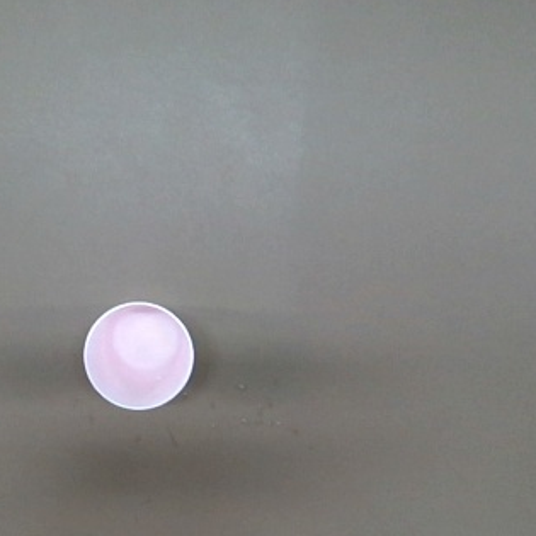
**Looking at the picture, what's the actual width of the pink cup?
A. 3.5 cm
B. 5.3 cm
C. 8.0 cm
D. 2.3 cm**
C.

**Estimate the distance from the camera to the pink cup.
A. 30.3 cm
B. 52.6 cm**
B.

